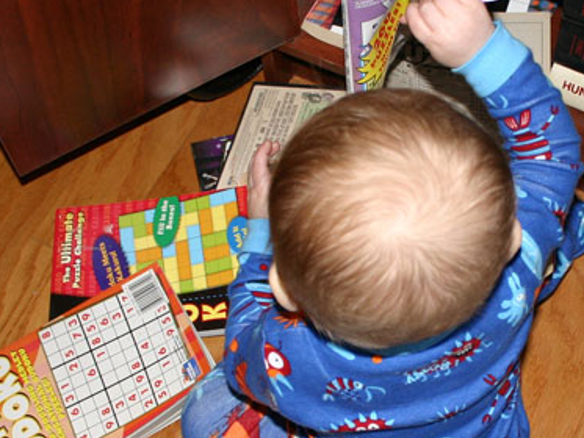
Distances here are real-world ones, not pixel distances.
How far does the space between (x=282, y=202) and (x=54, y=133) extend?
0.56 m

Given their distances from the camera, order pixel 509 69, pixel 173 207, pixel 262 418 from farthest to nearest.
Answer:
pixel 173 207 → pixel 262 418 → pixel 509 69

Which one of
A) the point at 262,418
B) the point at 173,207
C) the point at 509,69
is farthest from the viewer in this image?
the point at 173,207

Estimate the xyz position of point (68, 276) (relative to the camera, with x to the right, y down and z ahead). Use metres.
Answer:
(-0.27, 0.07, 1.20)

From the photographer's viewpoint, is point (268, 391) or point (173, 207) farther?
point (173, 207)

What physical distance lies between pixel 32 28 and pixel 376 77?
1.20 feet

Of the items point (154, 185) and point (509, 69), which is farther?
point (154, 185)

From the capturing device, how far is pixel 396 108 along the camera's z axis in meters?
0.65

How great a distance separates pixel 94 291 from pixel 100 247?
0.06 metres

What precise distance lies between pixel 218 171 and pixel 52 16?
0.33 m

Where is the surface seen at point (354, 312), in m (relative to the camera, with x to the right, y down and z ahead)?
(0.04, 0.06, 0.63)

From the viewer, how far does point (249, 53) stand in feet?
3.92

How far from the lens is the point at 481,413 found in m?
0.80

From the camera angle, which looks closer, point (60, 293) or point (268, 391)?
point (268, 391)

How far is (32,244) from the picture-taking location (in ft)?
4.12

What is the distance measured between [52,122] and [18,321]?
0.26 metres

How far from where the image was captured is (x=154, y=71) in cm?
114

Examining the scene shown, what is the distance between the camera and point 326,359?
745 mm

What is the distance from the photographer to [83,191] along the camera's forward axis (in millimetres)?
1281

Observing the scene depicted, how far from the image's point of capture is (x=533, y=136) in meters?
0.79

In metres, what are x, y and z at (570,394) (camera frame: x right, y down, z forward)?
(0.33, 0.21, 1.07)

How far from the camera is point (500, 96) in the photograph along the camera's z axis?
0.78 meters

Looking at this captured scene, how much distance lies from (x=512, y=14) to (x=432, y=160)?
0.56m
